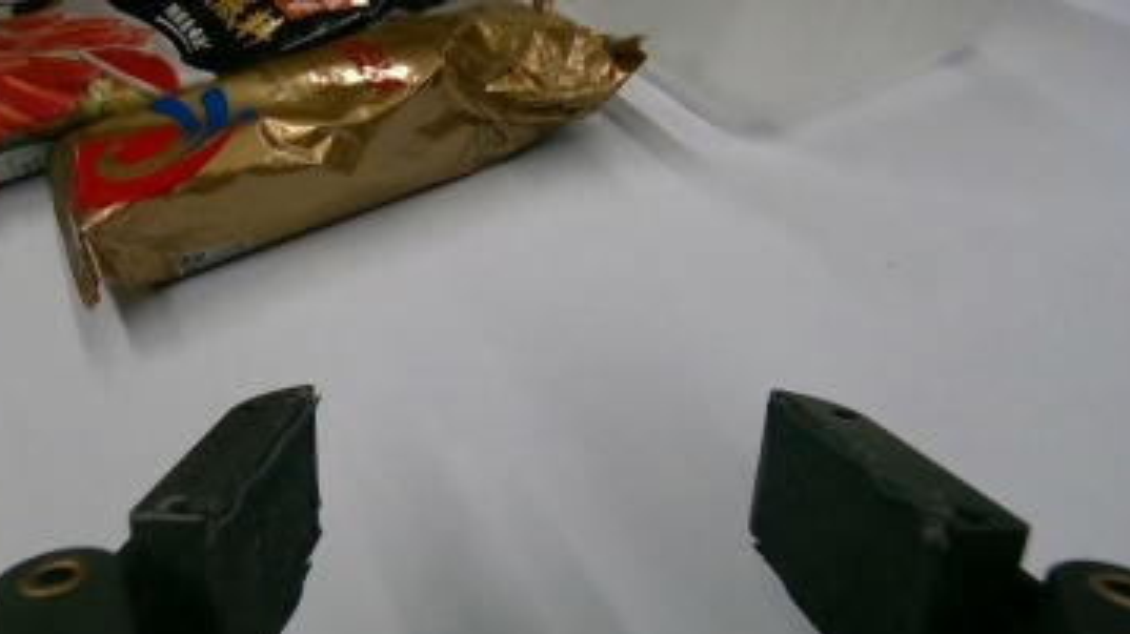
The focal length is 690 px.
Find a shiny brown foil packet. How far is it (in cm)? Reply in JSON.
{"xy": [364, 118], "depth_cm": 19.6}
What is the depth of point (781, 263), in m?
0.197
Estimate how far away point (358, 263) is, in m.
0.208
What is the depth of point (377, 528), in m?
0.153
